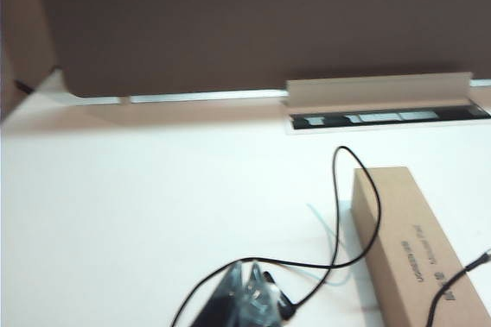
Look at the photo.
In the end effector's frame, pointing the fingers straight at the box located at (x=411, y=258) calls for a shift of 122 millimetres right and 201 millimetres down.
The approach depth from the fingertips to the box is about 186 millimetres.
